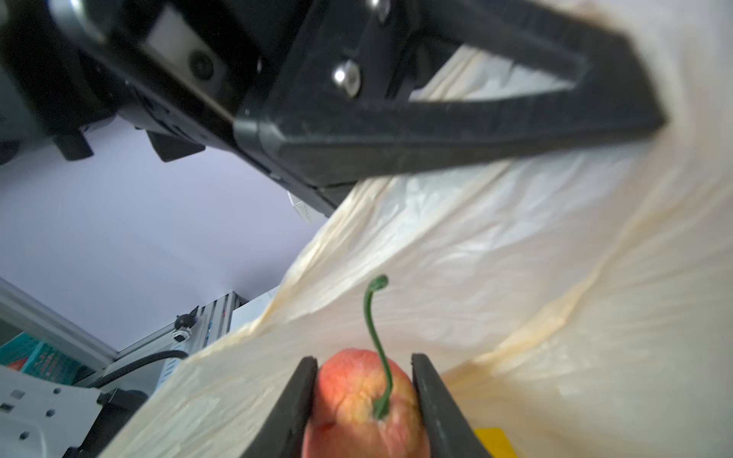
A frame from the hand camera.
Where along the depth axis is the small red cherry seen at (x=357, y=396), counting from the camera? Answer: Looks like 7.3 cm.
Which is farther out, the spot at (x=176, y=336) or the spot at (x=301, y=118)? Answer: I'd go with the spot at (x=176, y=336).
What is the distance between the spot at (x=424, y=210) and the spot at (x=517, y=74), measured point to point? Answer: Close to 3.8 cm.
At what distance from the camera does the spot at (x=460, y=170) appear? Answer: Approximately 6.2 cm.
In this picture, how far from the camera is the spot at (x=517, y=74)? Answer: I'd say 6.2 cm.
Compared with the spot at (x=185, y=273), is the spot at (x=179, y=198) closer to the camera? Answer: yep
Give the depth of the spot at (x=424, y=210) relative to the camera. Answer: The depth is 6.8 cm.
